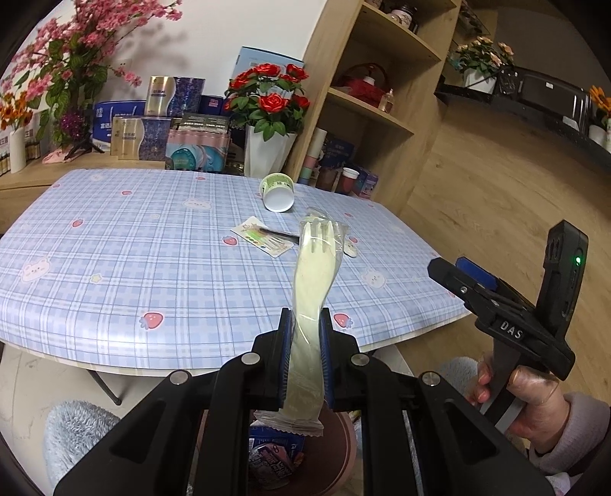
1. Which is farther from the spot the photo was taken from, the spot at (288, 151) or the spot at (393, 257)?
spot at (288, 151)
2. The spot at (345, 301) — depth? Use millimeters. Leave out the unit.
369
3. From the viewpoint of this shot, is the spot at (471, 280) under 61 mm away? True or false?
false
